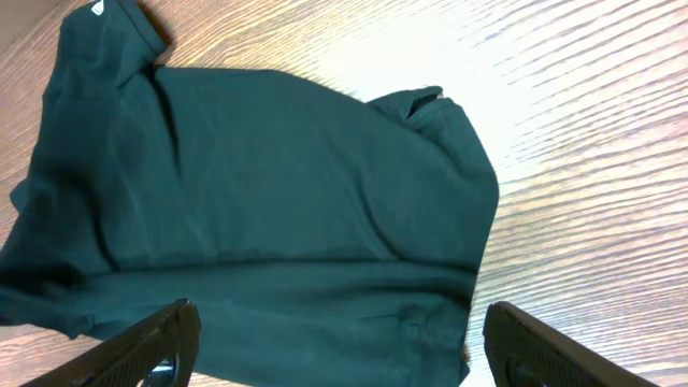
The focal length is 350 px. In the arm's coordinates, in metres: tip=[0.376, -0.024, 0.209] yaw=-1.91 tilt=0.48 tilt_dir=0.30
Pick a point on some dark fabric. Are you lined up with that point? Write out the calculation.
Dark fabric: at (263, 198)
Spot straight below the gripper: (416, 222)
Offset right in the picture: about -0.150 m
Offset up in the picture: about 0.017 m
Picture right, in the arm's axes = (cos(yaw), sin(yaw)) = (cos(-1.91), sin(-1.91)) = (-0.333, -0.943)
Picture up, in the arm's axes = (-sin(yaw), cos(yaw)) = (0.943, -0.333)
Move = offset right * picture right + offset up * picture up = -0.150 * (-0.333, -0.943) + 0.017 * (0.943, -0.333) = (0.066, 0.136) m
New position = tip + move = (0.376, -0.024) + (0.066, 0.136) = (0.442, 0.112) m
Length of the move = sqrt(0.066^2 + 0.136^2) = 0.151 m
Lined up (within 0.02 m)? 0.151 >= 0.02, so no
